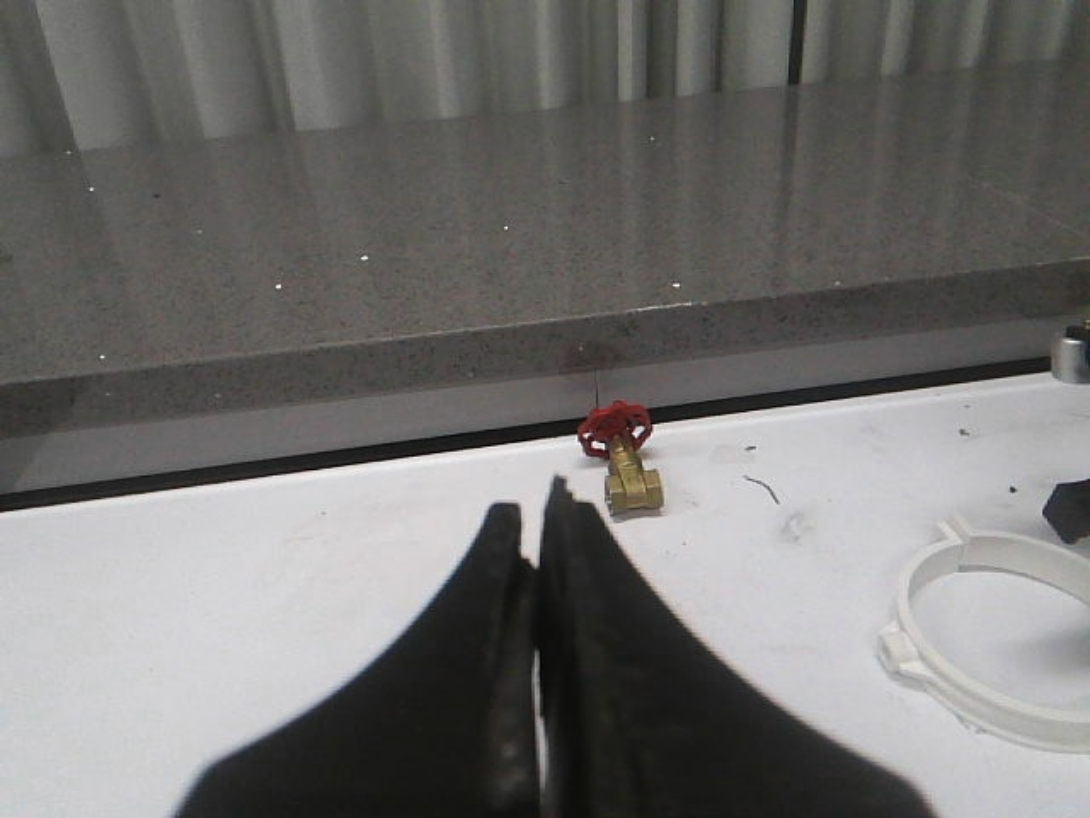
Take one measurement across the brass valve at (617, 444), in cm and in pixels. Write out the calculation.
True size ≈ 7.2 cm
Endpoints: (610, 405), (629, 509)
Apparent size = sqrt((629 - 610)^2 + (509 - 405)^2) = 106 px
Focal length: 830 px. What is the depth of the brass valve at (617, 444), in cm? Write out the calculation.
Distance from the camera = focal length * true size / apparent size = 830 * 7.2 / 106 = 56.4 cm
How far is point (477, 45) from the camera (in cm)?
110.3
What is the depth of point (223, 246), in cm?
73.5
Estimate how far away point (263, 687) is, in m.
0.43
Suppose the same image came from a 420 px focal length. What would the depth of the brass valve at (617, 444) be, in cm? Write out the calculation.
Distance from the camera = focal length * true size / apparent size = 420 * 7.2 / 106 = 28.5 cm
